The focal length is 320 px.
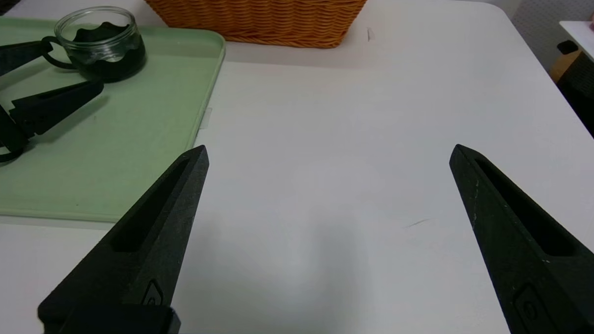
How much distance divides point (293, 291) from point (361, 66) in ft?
0.929

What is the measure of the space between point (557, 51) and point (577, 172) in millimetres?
1512

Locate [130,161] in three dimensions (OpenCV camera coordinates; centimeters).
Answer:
(-14.7, -0.4, 28.3)

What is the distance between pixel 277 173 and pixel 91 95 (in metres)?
0.196

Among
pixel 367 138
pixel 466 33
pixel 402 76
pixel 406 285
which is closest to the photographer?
pixel 406 285

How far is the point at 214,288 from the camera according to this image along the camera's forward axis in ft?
0.713

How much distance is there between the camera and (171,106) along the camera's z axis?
330mm

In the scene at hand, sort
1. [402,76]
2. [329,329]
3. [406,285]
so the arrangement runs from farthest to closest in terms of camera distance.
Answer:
[402,76] → [406,285] → [329,329]

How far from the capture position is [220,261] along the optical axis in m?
0.230

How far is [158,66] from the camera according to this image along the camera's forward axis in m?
0.371

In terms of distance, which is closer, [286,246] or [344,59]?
[286,246]

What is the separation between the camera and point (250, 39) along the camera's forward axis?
1.337 ft

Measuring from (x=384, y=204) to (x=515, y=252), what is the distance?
184 mm

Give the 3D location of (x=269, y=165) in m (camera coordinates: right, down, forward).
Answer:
(-0.025, -0.001, 0.288)

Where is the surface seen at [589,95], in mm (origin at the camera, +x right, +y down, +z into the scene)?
(1185, -290, 1266)

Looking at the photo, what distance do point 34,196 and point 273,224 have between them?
0.194m

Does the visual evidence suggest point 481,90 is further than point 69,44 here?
Yes

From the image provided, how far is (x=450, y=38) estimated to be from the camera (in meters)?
0.441

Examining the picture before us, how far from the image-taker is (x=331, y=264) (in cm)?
23.1

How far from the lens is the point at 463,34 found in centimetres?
44.9

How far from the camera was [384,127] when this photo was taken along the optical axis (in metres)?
0.326

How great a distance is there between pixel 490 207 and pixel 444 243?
0.165 metres

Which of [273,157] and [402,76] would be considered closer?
[273,157]
